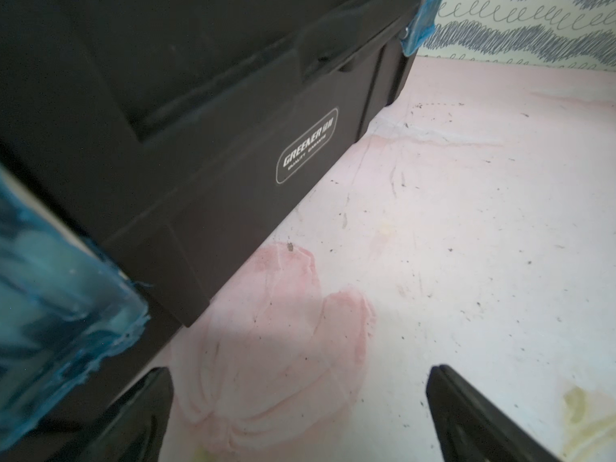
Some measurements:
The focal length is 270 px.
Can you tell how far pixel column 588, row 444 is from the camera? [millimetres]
Approx. 131 mm
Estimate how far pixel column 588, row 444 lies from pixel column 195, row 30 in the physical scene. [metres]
Approx. 0.221 m
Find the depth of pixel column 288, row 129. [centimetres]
Approx. 12.4 cm
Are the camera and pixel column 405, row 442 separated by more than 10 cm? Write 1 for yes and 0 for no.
1
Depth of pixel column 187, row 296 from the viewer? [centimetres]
Approx. 12.3 cm
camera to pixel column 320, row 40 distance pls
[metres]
Approx. 0.109 m
